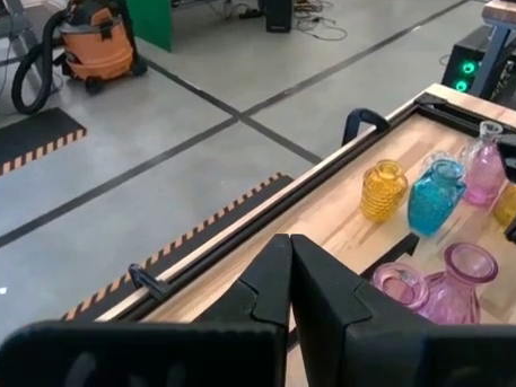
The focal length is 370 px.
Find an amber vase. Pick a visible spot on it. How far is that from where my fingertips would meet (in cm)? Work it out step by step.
Where the fingertips would meet: pixel (293, 250), depth: about 11.0 cm
Amber vase: pixel (384, 178), depth: about 59.3 cm
Ahead = object depth - fingertip depth = 59.3 - 11.0 = 48.3 cm
Right of the fingertips: about 19.2 cm
Down from the fingertips: about -3.2 cm
Total distance = sqrt(ahead^2 + right^2 + down^2) = sqrt(48.3^2 + 19.2^2 + (-3.2)^2) = 52.1 cm
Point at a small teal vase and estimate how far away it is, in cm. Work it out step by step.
Position in the image: (439, 188)
Edges: (411, 228), (457, 164)
Span in the image = sqrt((457 - 411)^2 + (228 - 164)^2) = 79 px
Real span: about 13.0 cm
Depth = focal length * real span / span in the image = 370 * 13.0 / 79 = 60.9 cm
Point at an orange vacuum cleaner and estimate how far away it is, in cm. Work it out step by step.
Position in the image: (101, 58)
Edges: (19, 64), (131, 27)
Span in the image = sqrt((131 - 19)^2 + (64 - 27)^2) = 118 px
Real span: about 84.2 cm
Depth = focal length * real span / span in the image = 370 * 84.2 / 118 = 264.0 cm
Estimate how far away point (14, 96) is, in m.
2.531
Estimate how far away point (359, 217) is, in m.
0.653
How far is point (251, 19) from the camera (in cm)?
392.1
